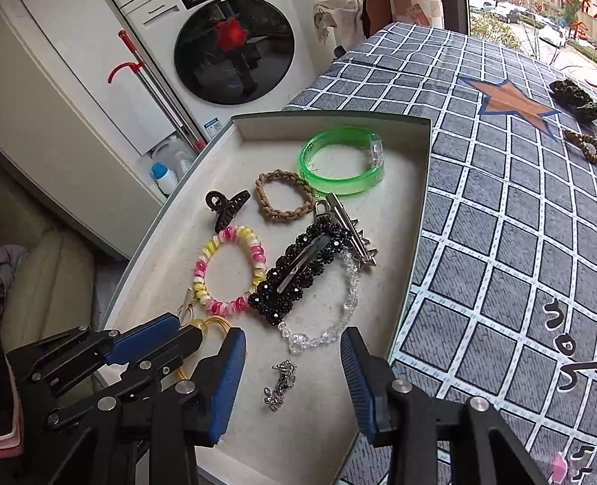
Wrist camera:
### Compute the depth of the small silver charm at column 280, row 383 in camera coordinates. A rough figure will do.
148 mm

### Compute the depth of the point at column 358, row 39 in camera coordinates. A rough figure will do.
838 mm

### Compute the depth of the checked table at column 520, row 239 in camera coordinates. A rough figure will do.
155 mm

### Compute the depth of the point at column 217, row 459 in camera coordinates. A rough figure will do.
127 mm

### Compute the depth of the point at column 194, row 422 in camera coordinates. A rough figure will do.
60 mm

